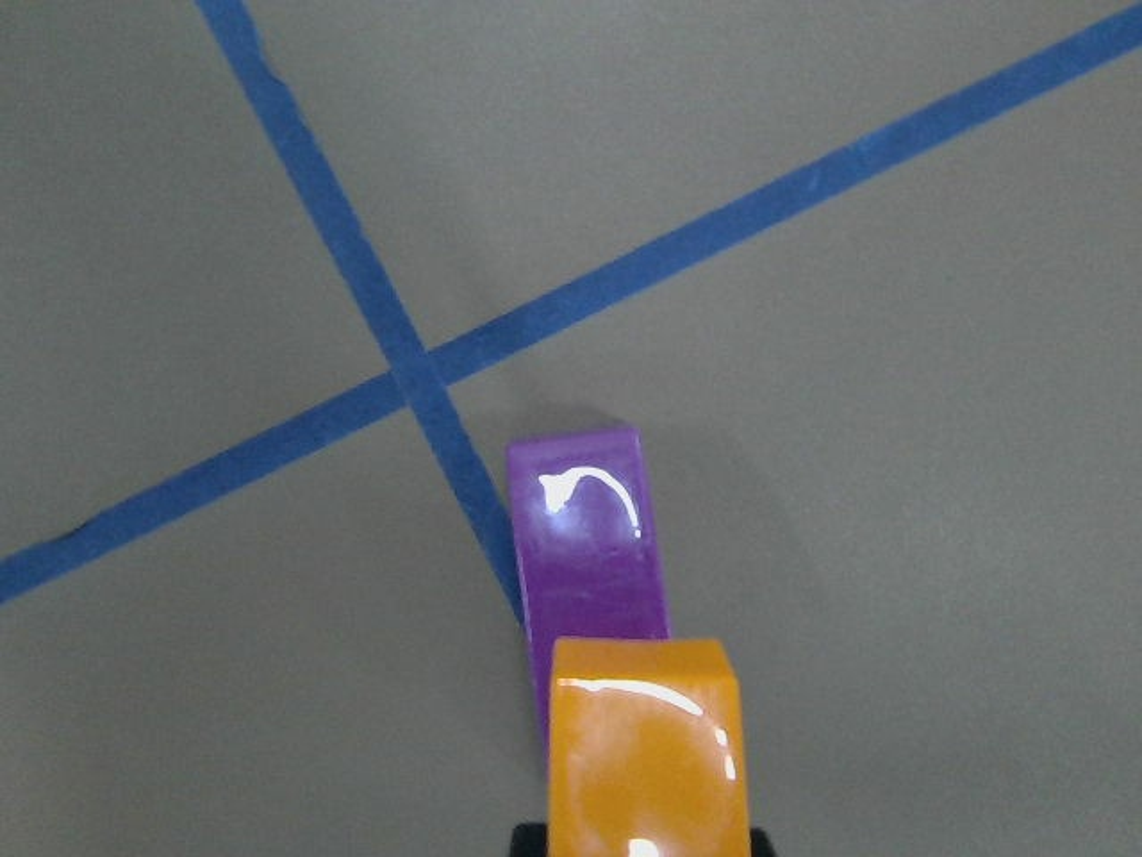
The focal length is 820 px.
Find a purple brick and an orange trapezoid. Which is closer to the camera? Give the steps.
Purple brick: pixel (580, 534), depth ≈ 18.5 cm
Orange trapezoid: pixel (643, 750), depth ≈ 13.6 cm
Depths: 13.6 < 18.5
Answer: orange trapezoid
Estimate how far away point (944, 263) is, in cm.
21.0
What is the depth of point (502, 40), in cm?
20.3
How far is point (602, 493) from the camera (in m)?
0.185
